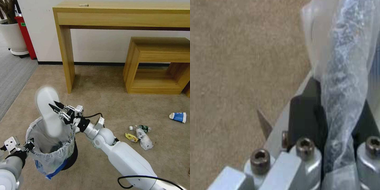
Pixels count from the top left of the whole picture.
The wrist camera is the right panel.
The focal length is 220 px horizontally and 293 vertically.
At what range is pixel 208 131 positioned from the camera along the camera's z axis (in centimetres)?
41.4

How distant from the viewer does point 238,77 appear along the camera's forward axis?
46.0 centimetres

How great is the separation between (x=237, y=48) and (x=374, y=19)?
1.294ft

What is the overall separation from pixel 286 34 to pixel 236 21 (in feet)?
0.363

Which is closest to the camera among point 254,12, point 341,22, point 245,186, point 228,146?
point 245,186

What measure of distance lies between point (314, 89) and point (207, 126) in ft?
1.084

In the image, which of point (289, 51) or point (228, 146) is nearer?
point (228, 146)

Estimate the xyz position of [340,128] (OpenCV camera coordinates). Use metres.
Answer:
(0.027, 0.012, 0.103)

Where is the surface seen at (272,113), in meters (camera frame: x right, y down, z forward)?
(-0.024, 0.028, 0.457)

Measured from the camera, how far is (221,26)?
1.576 feet

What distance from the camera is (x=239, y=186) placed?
7.8 centimetres

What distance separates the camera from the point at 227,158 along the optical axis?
40.9 cm

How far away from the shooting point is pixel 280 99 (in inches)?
18.56

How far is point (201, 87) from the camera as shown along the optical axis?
433mm

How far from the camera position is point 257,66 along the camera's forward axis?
1.571 ft

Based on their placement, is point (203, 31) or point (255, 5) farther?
point (255, 5)

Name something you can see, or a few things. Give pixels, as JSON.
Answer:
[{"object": "trash bin", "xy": [346, 65]}]

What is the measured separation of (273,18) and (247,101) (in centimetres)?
16.8
